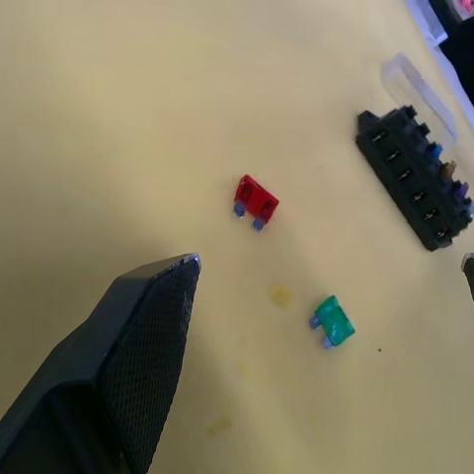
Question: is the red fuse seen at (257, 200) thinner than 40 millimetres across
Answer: yep

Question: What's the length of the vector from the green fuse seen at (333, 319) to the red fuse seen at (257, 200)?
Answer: about 5.4 centimetres

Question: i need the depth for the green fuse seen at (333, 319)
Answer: about 15.1 centimetres

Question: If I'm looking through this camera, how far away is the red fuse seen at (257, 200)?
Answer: about 14.9 centimetres

